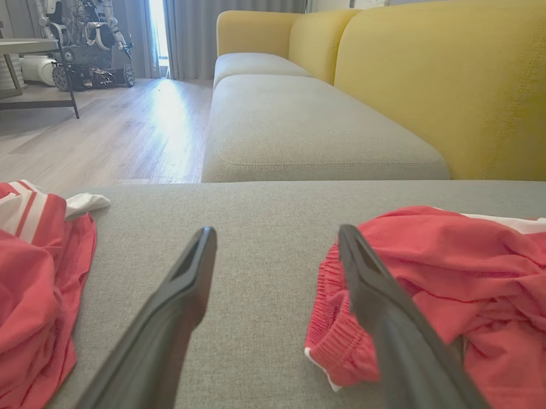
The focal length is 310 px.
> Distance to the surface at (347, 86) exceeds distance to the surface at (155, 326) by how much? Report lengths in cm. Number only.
136.6
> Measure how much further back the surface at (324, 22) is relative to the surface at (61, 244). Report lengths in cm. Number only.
147.9
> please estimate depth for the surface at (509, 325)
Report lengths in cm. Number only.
21.2
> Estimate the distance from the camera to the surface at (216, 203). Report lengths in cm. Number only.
40.7
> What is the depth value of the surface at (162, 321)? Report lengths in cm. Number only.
6.9
